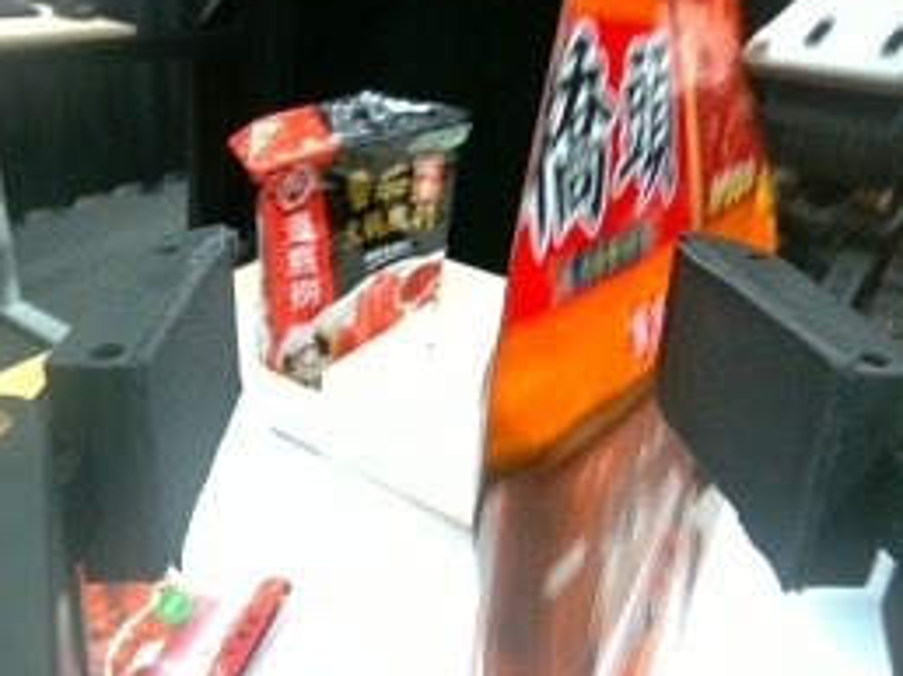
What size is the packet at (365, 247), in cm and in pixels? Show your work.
Actual size: about 15.1 cm
Endpoints: (343, 99), (378, 334)
Apparent size = sqrt((378 - 343)^2 + (334 - 99)^2) = 238 px
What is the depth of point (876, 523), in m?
0.077
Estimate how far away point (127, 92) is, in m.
2.505
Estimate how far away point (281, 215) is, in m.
0.426
